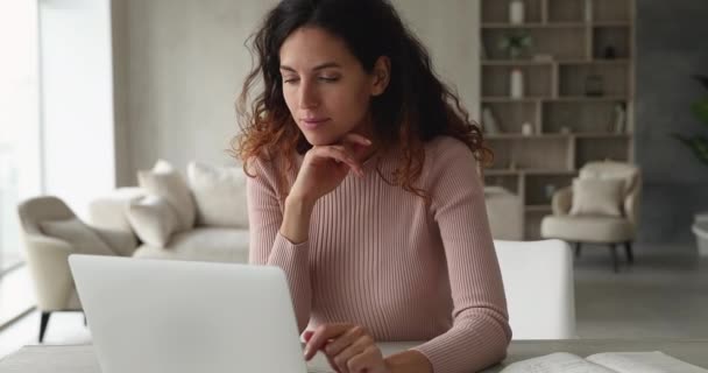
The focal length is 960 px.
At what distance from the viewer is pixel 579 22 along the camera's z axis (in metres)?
8.25

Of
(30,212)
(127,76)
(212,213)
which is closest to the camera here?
(30,212)

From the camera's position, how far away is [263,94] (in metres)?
1.72

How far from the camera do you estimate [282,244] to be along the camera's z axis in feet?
5.14

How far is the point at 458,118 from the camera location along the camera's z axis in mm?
1712

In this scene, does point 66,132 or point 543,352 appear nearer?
point 543,352

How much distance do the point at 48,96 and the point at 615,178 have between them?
4.27 m

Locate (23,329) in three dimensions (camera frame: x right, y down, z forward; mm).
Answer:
(-1742, 753, 5082)

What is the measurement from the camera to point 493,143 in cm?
864

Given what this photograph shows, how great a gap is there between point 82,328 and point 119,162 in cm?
254

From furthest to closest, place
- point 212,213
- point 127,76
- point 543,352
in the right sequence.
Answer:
point 127,76, point 212,213, point 543,352

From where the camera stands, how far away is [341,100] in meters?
1.51

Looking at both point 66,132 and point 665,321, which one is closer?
point 665,321

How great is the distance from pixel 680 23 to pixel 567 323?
713cm

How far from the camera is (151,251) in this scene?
17.7 feet

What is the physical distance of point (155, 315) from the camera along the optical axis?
100cm

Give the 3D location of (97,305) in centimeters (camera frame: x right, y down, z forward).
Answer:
(-28, 13, 103)

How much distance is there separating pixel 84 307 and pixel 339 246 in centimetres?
65

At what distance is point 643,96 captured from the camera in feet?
27.4

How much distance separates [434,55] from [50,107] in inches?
123

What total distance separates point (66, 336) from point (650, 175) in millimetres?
5532

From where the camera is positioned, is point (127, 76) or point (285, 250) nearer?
point (285, 250)

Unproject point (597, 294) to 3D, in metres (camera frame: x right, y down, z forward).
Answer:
(1.58, 0.70, 6.23)
